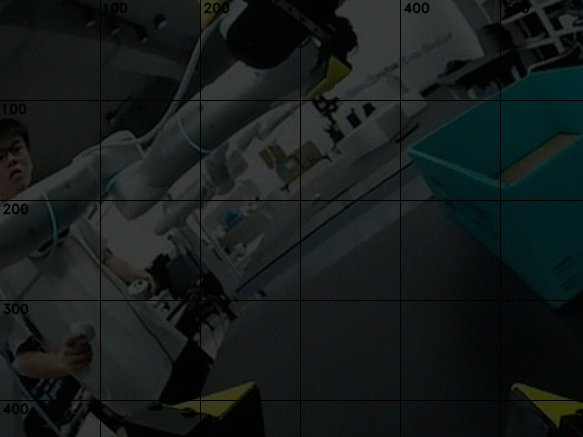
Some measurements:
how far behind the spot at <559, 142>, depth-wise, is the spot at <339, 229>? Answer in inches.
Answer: 27.7 in
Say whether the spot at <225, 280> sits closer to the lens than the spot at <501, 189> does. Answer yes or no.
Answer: No
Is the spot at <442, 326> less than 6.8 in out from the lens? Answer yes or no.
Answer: No
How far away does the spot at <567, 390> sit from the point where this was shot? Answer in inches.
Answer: 6.8 in
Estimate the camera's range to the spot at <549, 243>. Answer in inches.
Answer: 8.8 in
